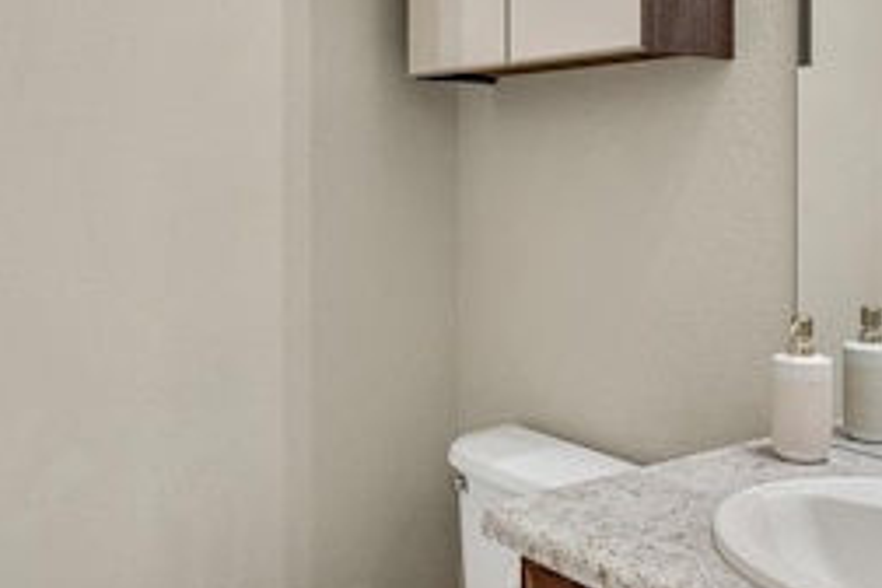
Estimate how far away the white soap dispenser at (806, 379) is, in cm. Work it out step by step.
Edge pixels: (805, 314), (800, 463)
Physical size: about 19.8 cm
Size in the image = sqrt((805 - 800)^2 + (463 - 314)^2) = 149 px
Focal length: about 970 px
Distance from the camera = focal length * physical size / size in the image = 970 * 19.8 / 149 = 128.9 cm
